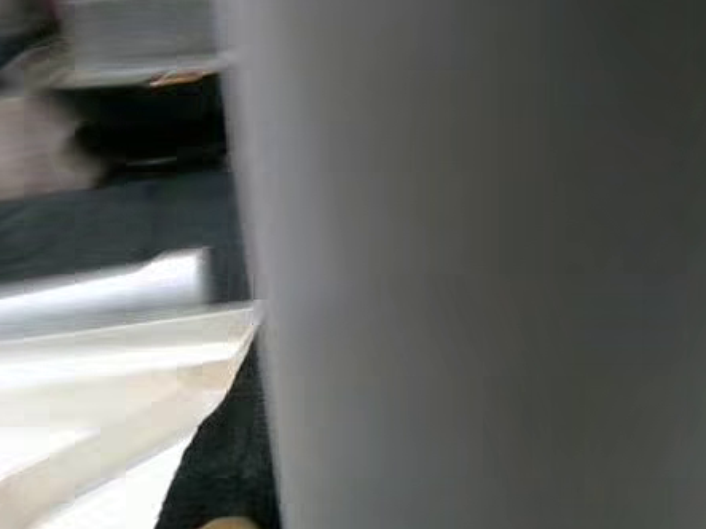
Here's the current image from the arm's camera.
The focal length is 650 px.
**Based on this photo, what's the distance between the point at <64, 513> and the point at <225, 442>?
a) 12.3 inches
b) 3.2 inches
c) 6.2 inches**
a)

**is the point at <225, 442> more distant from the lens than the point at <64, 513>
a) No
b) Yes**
a)

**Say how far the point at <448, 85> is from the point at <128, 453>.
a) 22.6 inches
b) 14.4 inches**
b)

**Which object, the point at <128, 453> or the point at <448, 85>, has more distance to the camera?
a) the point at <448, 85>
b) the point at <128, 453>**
b)

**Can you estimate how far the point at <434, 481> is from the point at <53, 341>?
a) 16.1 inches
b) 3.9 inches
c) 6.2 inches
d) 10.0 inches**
a)

